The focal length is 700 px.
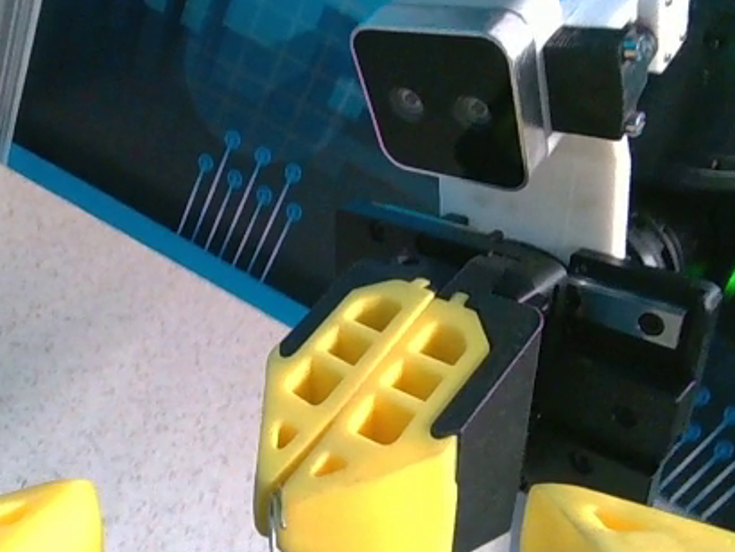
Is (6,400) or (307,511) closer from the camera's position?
(307,511)

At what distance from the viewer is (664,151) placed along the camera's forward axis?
0.715 feet

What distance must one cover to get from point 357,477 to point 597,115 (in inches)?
3.57

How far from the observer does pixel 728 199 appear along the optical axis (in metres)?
0.233

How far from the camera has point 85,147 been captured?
0.770 metres

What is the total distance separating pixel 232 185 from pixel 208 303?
0.136m

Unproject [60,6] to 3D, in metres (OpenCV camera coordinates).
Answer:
(-0.326, -0.287, 0.705)

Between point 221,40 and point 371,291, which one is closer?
point 371,291

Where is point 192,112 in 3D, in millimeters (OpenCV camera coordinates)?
(-185, -174, 722)

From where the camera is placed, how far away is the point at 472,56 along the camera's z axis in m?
0.148

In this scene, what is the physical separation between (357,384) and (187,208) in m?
0.658

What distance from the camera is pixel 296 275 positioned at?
77.3 centimetres

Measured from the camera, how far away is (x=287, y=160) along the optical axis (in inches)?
28.31

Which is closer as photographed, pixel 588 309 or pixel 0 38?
pixel 588 309

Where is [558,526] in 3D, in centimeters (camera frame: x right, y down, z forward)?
(2.2, 2.9, 8.4)

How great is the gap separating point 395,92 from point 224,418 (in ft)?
1.527

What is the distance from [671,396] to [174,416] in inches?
18.12

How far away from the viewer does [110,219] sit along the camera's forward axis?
2.473 ft

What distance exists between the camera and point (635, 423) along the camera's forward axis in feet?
0.577

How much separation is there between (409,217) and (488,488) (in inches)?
3.04

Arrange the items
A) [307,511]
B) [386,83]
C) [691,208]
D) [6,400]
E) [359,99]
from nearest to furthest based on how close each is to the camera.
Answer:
[307,511], [386,83], [691,208], [6,400], [359,99]

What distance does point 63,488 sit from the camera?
0.082 meters

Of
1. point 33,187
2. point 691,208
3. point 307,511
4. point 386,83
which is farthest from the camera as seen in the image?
point 33,187
